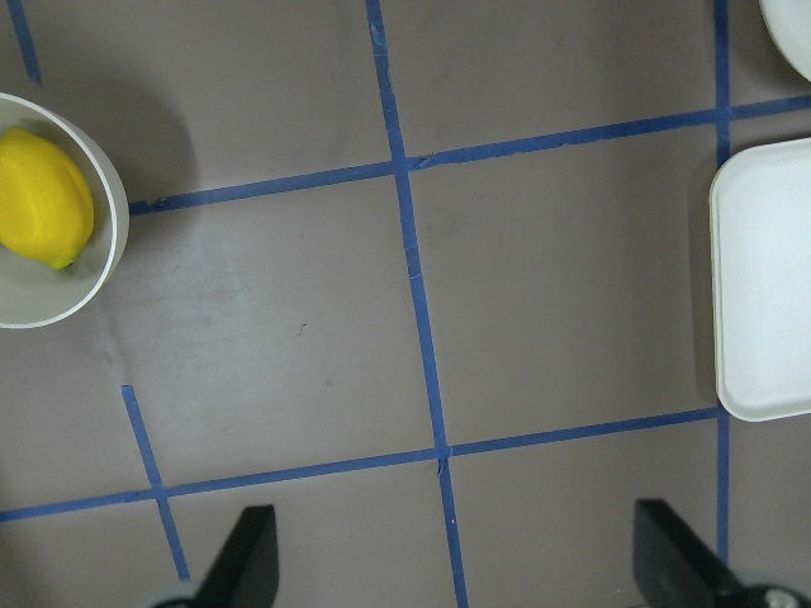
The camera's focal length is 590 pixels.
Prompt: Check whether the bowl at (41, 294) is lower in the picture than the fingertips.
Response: No.

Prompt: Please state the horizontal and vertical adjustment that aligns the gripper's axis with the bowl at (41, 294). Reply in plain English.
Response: The alignment correction needed for the bowl at (41, 294) in the gripper frame is 275 mm to the left and 35 mm up.

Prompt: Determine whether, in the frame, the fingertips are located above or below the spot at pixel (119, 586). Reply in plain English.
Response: The fingertips appear above the spot at pixel (119, 586) in the frame.

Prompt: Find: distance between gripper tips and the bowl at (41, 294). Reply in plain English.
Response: The distance separating the bowl at (41, 294) from the fingertips is 384 mm.

